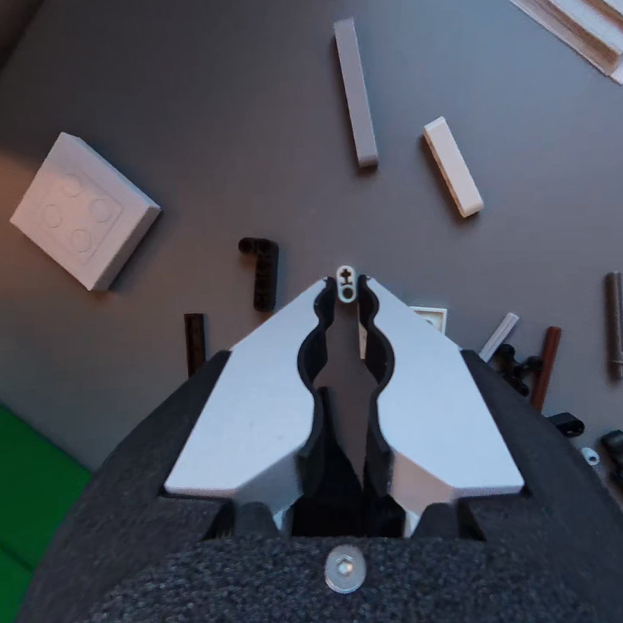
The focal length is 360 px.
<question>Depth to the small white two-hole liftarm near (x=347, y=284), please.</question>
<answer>About 5.9 inches.</answer>
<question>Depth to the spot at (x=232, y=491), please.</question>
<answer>About 2.5 inches.</answer>
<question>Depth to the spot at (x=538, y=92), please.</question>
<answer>About 5.2 inches.</answer>
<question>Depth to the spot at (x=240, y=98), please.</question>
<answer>About 6.2 inches.</answer>
